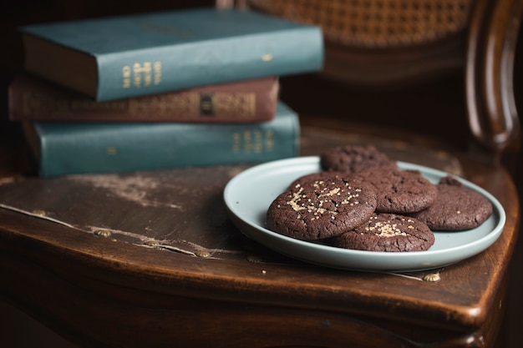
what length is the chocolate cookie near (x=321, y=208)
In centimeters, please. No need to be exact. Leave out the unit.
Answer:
7
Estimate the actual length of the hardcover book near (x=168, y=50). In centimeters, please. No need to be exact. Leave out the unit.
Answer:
25
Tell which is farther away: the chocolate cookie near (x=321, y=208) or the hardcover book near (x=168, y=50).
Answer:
hardcover book
